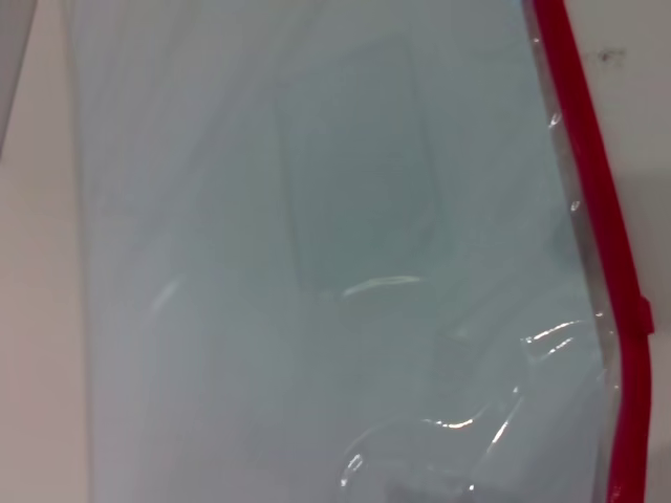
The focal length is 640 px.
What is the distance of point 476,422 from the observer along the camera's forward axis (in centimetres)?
22.2

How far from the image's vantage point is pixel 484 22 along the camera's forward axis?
0.245 meters

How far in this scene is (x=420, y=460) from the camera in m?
0.228

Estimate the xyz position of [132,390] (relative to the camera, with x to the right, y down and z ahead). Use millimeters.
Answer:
(-88, 61, 290)

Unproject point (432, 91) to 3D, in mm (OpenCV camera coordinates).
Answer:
(40, -63, 250)

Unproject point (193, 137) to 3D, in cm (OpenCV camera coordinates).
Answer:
(-6.3, -5.4, 29.8)

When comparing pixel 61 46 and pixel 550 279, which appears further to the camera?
pixel 61 46

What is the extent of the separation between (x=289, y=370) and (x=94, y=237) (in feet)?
0.418

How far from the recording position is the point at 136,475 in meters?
0.281

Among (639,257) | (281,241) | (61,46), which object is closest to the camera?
(639,257)

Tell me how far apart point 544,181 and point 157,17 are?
208 millimetres

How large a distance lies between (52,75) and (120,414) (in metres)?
0.186

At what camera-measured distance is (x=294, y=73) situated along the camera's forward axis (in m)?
0.280

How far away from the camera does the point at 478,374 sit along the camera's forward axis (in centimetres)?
22.5

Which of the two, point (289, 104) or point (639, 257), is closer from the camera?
point (639, 257)

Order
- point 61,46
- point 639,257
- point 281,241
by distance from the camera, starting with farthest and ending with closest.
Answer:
point 61,46 > point 281,241 > point 639,257

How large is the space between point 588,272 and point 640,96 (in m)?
0.062

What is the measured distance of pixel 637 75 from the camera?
219 millimetres

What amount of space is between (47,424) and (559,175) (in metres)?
0.255

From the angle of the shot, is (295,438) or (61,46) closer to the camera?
(295,438)

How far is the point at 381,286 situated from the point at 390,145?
0.186 ft

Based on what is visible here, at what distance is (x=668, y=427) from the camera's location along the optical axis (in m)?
0.198

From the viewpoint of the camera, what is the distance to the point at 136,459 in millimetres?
282
